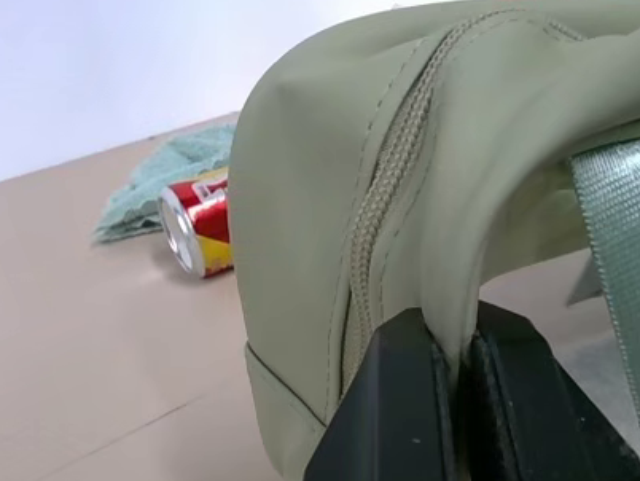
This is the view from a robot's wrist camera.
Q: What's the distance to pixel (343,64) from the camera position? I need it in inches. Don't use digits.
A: five inches
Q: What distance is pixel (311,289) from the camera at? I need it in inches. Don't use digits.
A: five inches
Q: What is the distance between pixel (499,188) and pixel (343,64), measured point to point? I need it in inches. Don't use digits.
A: two inches
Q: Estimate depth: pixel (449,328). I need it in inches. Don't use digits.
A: three inches
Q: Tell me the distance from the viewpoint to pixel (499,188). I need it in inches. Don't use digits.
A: three inches
